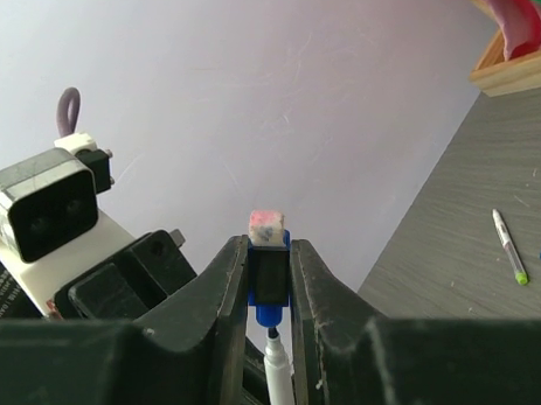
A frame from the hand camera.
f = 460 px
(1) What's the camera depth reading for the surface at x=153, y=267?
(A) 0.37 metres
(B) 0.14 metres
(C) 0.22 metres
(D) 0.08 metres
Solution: (C) 0.22 metres
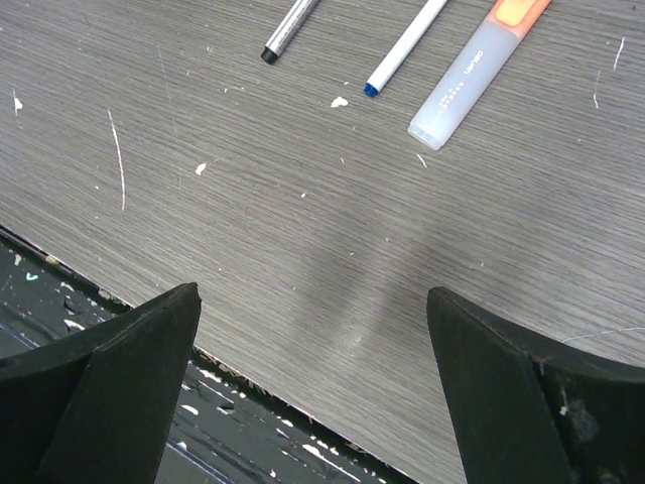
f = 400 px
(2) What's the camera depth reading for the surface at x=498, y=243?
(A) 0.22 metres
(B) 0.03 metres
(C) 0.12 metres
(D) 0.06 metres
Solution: (A) 0.22 metres
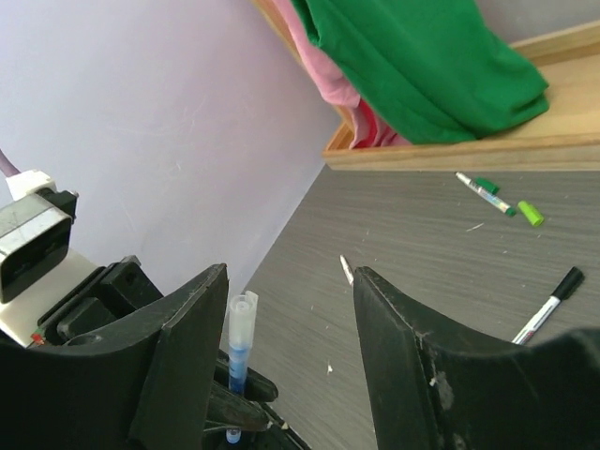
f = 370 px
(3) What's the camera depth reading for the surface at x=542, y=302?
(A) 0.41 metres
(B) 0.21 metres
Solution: (A) 0.41 metres
